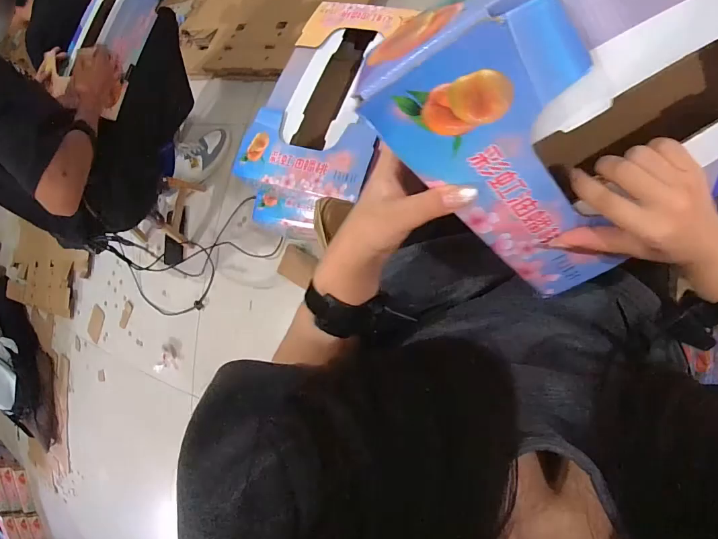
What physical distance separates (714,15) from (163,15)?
1.086 metres

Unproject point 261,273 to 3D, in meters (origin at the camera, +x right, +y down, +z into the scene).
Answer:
(-0.250, 0.014, 1.031)

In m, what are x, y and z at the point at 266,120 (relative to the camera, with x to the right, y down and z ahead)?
(-0.175, -0.247, 0.683)

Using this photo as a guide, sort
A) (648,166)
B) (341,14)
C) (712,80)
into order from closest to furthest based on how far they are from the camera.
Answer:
(648,166) → (712,80) → (341,14)

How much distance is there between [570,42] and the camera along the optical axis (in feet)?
0.554

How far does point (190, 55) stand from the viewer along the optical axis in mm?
1239

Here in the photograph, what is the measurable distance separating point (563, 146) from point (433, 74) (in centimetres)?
18.9

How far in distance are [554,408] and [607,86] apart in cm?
20.1

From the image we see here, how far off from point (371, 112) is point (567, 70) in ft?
0.370

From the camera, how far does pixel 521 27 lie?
0.169m

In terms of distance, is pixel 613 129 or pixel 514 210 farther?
pixel 613 129

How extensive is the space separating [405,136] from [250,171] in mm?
502

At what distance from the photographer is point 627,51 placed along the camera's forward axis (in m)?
0.175

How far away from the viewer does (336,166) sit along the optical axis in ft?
2.062

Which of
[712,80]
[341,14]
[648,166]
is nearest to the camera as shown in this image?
[648,166]

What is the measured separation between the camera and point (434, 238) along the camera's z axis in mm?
439

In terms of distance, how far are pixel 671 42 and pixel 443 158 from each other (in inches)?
6.43

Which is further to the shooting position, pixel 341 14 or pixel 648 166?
pixel 341 14

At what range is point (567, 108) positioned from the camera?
8.21 inches

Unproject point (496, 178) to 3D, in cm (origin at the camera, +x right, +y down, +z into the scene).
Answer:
(8.8, -5.9, 24.9)

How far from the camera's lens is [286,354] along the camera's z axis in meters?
0.379

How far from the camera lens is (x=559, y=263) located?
1.019 feet
